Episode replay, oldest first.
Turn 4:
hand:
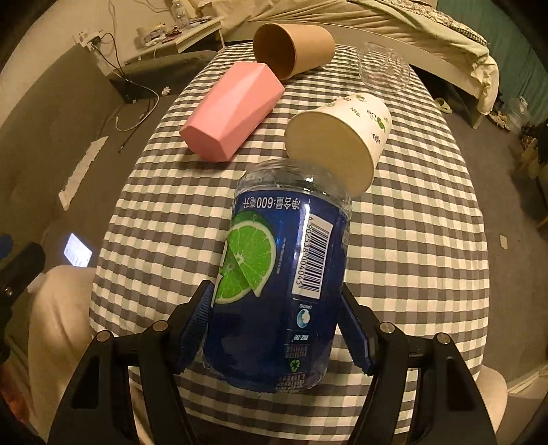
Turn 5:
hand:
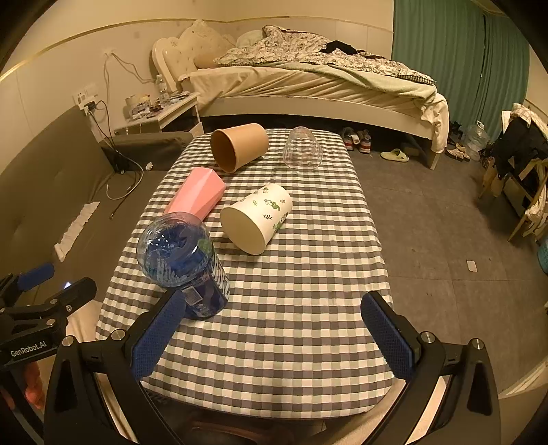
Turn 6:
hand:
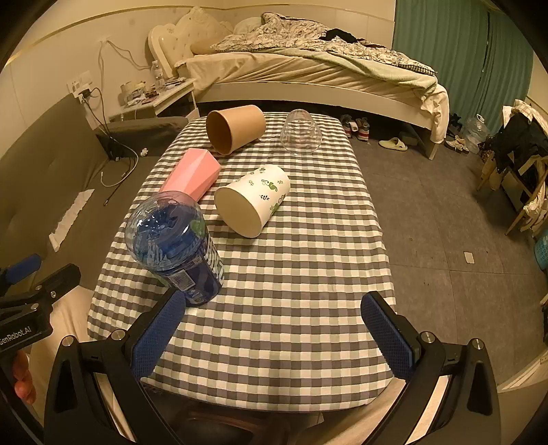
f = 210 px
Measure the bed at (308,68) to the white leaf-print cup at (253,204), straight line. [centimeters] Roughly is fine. 128 cm.
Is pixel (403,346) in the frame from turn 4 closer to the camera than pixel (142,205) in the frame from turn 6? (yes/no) Yes.
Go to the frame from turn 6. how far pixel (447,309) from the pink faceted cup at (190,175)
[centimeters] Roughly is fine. 104 cm.
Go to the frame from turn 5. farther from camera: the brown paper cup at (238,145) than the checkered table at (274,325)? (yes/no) Yes.
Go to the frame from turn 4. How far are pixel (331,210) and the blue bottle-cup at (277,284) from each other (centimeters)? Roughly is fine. 4 cm.
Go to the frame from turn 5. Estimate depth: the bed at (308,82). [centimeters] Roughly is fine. 108 cm.
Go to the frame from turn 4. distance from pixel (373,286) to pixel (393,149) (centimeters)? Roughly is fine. 14 cm.
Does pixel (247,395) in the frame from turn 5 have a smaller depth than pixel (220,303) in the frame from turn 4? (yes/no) No.
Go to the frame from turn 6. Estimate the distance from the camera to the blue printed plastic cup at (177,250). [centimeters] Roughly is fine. 14 cm.
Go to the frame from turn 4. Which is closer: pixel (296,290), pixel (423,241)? Pixel (296,290).
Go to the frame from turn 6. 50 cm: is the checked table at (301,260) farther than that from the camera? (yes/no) No.
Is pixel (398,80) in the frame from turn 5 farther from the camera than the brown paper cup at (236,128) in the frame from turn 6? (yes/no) Yes.
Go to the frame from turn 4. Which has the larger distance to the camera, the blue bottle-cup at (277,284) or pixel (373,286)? Pixel (373,286).
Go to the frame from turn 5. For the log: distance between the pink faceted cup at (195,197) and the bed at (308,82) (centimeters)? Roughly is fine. 124 cm.
